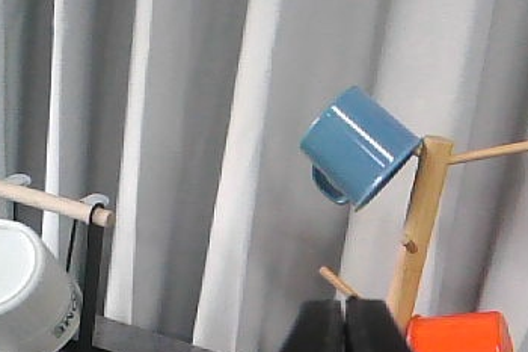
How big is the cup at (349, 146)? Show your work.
Physical span ~ 7.1 cm
Edge pixels: (315, 119), (388, 179)
Apparent span = sqrt((388 - 315)**2 + (179 - 119)**2) = 94 px
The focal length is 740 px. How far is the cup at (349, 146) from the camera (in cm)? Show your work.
Depth = focal length * physical span / apparent span = 740 * 7.1 / 94 = 55.9 cm
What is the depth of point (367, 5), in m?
0.668
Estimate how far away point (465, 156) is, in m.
0.534
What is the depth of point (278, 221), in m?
0.717
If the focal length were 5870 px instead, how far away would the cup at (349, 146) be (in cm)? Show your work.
Depth = focal length * physical span / apparent span = 5870 * 7.1 / 94 = 443.4 cm
